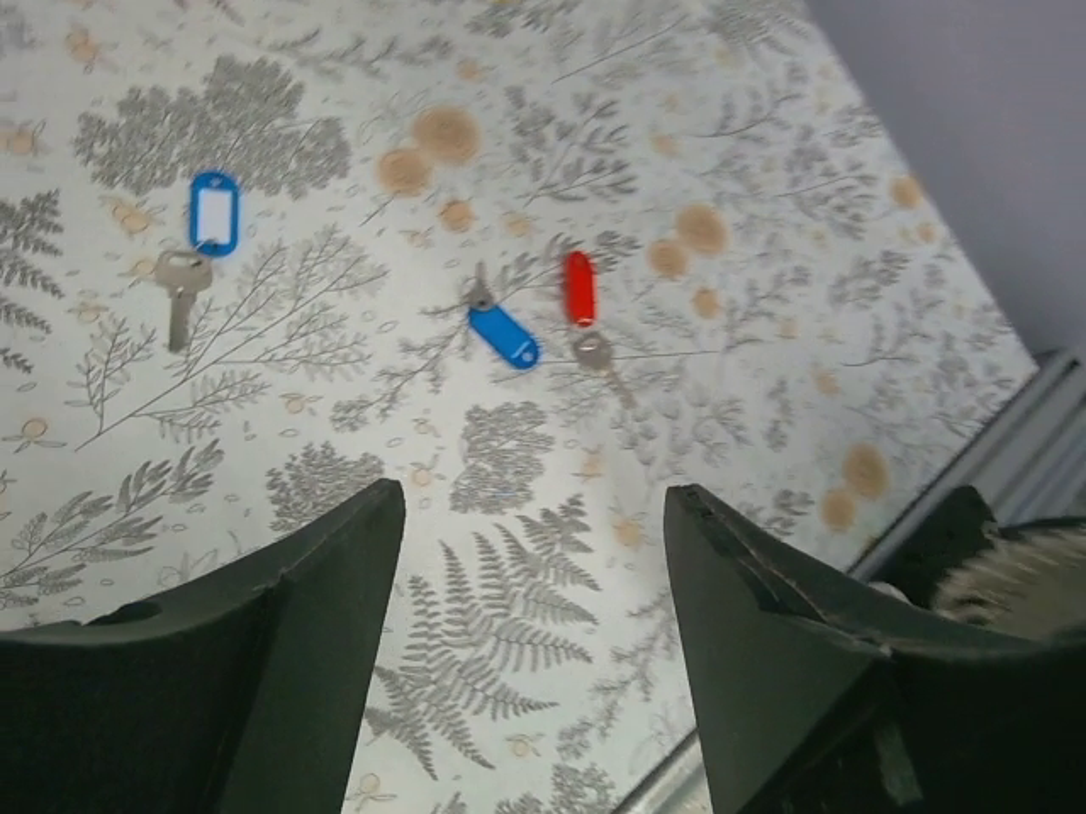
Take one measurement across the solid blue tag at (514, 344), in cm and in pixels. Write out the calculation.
True size ≈ 4.3 cm
Edges: (480, 310), (534, 364)
Size in the image = √((534 - 480)² + (364 - 310)²) = 76 px
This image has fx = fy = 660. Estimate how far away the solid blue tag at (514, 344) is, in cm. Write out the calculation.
Depth = focal length · true size / size in the image = 660 · 4.3 / 76 = 37.3 cm
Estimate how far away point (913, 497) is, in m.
0.47
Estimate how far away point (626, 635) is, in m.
0.36
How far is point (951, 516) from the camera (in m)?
0.47
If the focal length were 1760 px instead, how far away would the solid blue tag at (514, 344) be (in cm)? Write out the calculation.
Depth = focal length · true size / size in the image = 1760 · 4.3 / 76 = 99.6 cm
